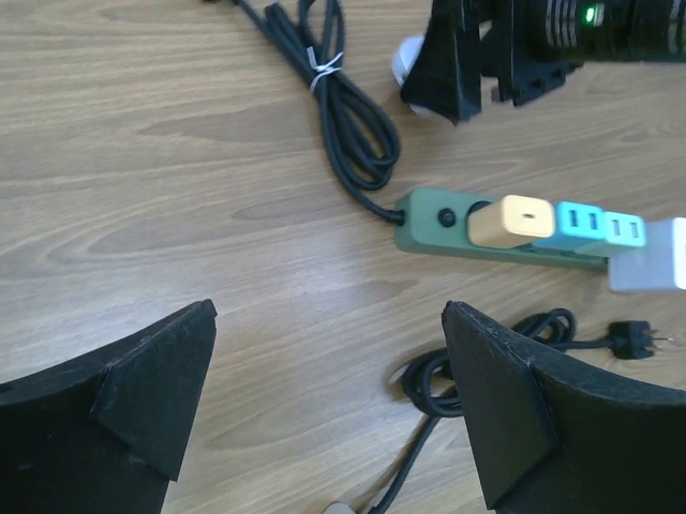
Q1. The strip at (427, 227): how far in front of the fingers, along the direction the hand points?
A1. 13.7 cm

